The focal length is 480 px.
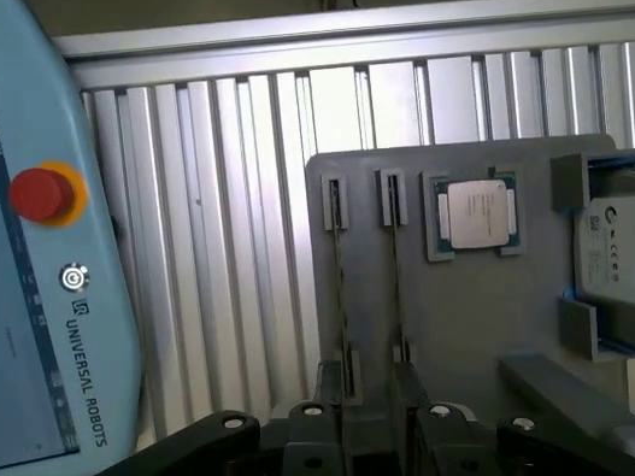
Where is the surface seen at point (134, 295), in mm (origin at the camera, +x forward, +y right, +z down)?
(315, -120, 38)

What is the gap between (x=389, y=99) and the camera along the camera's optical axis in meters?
0.312

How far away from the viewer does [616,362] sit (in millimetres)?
318

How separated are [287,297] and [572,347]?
0.187 meters

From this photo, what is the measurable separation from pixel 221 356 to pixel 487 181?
207 mm

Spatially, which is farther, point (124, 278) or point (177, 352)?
point (177, 352)

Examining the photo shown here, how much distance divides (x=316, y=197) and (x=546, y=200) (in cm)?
15.3

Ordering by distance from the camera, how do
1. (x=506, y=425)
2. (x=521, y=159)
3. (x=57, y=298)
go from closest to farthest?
1. (x=506, y=425)
2. (x=57, y=298)
3. (x=521, y=159)

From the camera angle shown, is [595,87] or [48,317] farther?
[595,87]

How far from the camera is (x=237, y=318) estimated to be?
31.9 centimetres

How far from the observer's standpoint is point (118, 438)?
0.945 feet

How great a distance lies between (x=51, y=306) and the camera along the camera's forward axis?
0.279m

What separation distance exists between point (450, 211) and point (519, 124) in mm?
82

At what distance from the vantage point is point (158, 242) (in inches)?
12.36

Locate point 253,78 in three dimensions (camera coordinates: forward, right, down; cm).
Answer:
(31.0, -4.2, -10.4)

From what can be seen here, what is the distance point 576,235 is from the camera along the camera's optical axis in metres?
0.300

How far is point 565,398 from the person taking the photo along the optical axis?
0.776ft

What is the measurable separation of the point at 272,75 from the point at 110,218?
13.7 centimetres

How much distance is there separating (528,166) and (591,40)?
0.099 metres

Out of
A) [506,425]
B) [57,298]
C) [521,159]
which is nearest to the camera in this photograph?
[506,425]

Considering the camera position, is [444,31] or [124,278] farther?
[444,31]

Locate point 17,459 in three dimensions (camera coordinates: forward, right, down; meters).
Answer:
(0.294, -0.183, 0.135)

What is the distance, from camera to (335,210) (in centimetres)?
28.9
